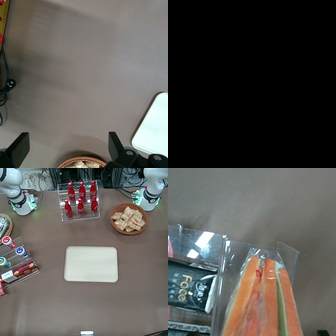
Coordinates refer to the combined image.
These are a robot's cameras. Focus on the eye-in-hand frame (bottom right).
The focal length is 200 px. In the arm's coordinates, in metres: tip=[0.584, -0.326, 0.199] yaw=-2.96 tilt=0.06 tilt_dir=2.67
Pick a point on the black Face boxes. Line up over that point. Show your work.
Black Face boxes: at (182, 289)
Where the gripper would land: (260, 332)
Gap right in the picture ≈ -0.092 m
Gap up in the picture ≈ 0.013 m
Picture right, in the arm's axes = (cos(yaw), sin(yaw)) = (cos(-2.96), sin(-2.96)) = (-0.984, -0.181)
Picture up, in the arm's axes = (-sin(yaw), cos(yaw)) = (0.181, -0.984)
Move = gap right × picture right + gap up × picture up = -0.092 × (-0.984, -0.181) + 0.013 × (0.181, -0.984) = (0.093, 0.004) m
New position = tip + move = (0.584, -0.326) + (0.093, 0.004) = (0.677, -0.322) m
Length of the move = √(0.093² + 0.004²) = 0.093 m
Lined up before moving (within 0.02 m)? 0.093 ≥ 0.02, so no
